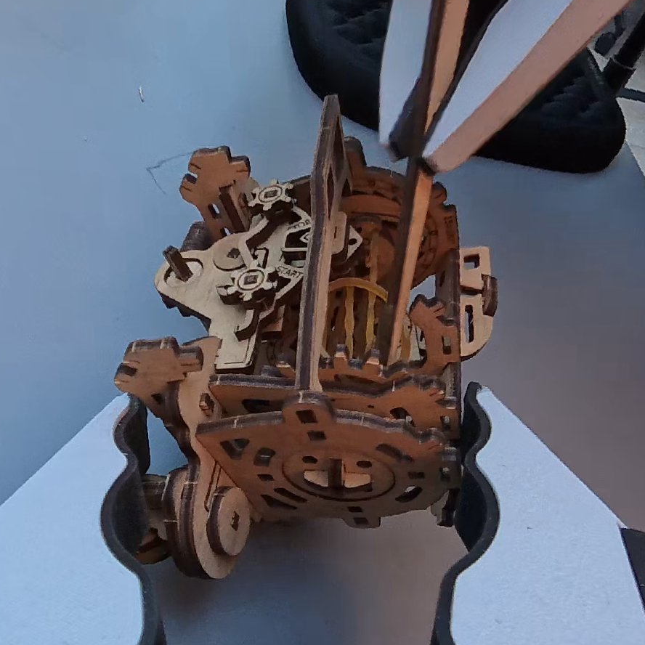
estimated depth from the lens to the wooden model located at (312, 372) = 11 cm
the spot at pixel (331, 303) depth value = 14 cm
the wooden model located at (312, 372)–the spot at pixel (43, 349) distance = 10 cm
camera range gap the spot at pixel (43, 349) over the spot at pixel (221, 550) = 6 cm
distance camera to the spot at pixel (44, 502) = 9 cm
